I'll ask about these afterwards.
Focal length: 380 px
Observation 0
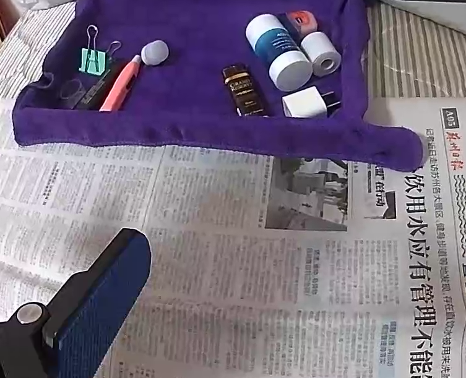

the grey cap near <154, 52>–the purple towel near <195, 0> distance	3.9 inches
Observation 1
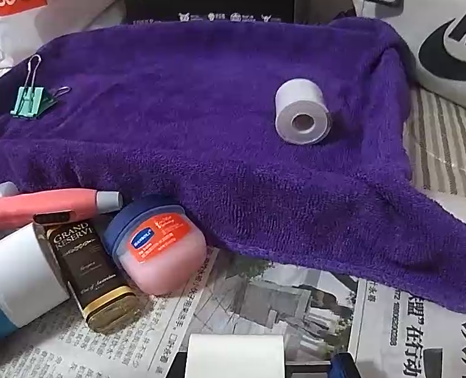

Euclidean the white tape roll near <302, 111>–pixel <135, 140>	4.0 inches
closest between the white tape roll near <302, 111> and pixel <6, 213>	pixel <6, 213>
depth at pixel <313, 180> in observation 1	5.2 inches
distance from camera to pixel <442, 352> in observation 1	4.4 inches
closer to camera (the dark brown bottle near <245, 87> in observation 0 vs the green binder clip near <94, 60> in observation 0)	the dark brown bottle
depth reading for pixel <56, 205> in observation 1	6.4 inches
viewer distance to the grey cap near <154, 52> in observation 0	14.3 inches
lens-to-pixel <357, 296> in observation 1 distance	5.3 inches
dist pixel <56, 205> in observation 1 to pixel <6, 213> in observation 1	1.1 inches
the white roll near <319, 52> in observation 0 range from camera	12.0 inches
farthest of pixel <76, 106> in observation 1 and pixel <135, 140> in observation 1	pixel <76, 106> in observation 1
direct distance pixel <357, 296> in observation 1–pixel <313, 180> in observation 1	1.9 inches
